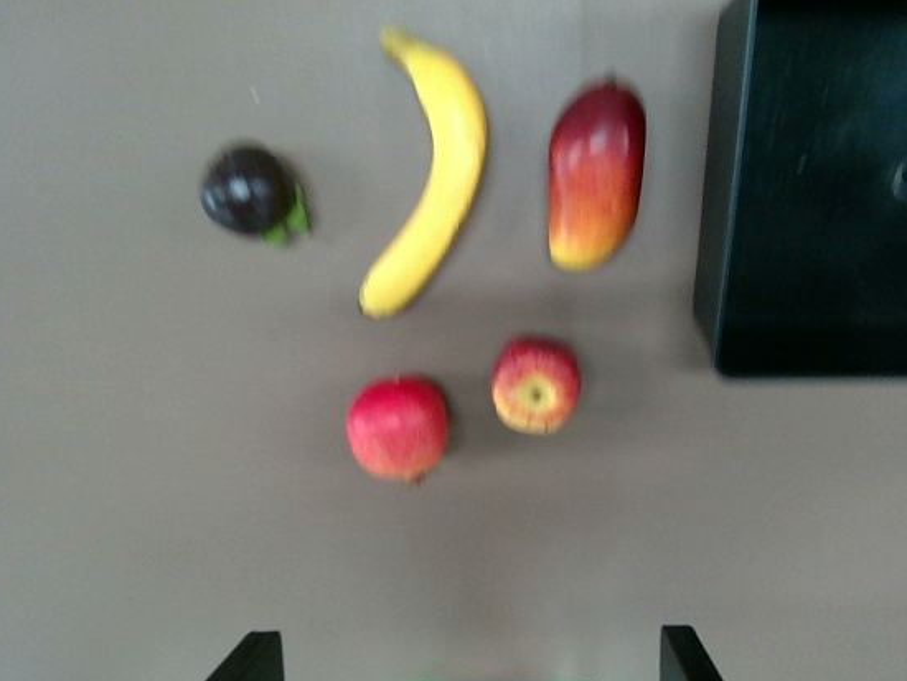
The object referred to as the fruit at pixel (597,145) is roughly 11.5 centimetres long.
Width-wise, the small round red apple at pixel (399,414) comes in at 7.4 centimetres.
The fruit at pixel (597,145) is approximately 6.0 centimetres in width.
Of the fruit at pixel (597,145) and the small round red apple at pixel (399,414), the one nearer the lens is the fruit.
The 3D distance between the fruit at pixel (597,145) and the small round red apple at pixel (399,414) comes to 22.7 centimetres.
